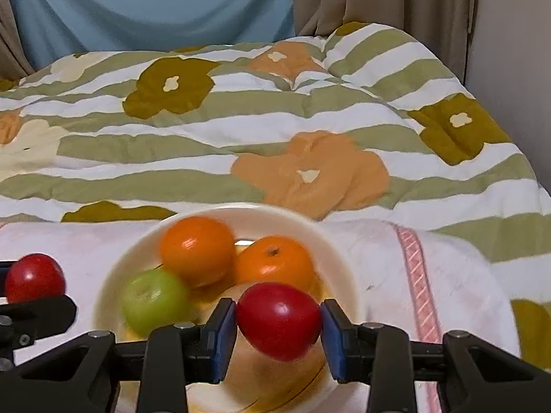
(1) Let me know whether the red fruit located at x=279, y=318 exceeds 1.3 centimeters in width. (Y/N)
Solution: Y
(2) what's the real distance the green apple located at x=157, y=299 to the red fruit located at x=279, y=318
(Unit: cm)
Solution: Roughly 14.5 centimeters in a straight line.
